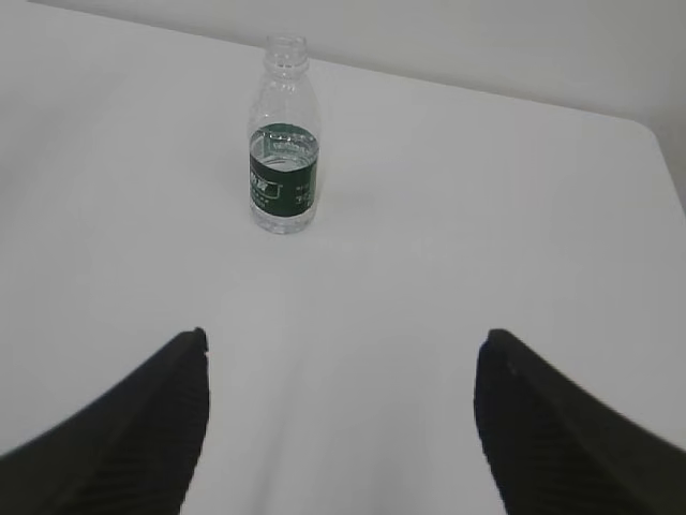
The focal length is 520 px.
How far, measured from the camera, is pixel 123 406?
8.3cm

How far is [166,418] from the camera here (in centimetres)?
9.2

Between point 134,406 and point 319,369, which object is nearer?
point 134,406

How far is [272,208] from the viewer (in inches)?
17.69

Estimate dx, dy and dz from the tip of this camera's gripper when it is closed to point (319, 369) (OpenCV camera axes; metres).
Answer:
(-0.018, 0.071, 0.267)

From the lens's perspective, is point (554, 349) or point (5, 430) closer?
point (5, 430)

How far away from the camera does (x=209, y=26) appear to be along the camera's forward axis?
2.343 ft

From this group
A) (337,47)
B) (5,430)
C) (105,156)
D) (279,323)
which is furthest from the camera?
(337,47)

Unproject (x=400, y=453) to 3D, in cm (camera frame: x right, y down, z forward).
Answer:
(3.6, 14.4, 35.4)

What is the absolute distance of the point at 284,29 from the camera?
69.4 cm

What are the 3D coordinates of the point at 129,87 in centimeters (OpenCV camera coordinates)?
(-24.4, -17.0, 59.7)

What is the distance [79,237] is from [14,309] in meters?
0.08

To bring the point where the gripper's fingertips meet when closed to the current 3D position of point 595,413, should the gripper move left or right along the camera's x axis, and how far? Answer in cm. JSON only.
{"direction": "right", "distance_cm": 4.1}

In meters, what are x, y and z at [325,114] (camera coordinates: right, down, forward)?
(-0.024, -0.143, 0.607)

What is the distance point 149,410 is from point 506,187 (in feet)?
1.69

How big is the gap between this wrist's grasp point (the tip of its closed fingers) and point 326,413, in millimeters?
264

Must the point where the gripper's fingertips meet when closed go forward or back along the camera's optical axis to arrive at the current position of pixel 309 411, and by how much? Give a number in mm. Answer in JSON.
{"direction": "forward", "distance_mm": 245}

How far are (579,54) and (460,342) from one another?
1.385 feet

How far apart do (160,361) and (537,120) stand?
2.063ft

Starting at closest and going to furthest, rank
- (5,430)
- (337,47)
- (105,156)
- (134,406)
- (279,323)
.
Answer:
(134,406), (5,430), (279,323), (105,156), (337,47)

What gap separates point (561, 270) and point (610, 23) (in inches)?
12.63

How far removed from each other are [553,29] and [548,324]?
37.6cm

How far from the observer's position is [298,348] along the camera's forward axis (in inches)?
15.68

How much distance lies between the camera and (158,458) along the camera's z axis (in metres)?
0.09

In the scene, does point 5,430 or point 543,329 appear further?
point 543,329

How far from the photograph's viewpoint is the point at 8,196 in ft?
1.53

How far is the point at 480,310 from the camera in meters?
0.44
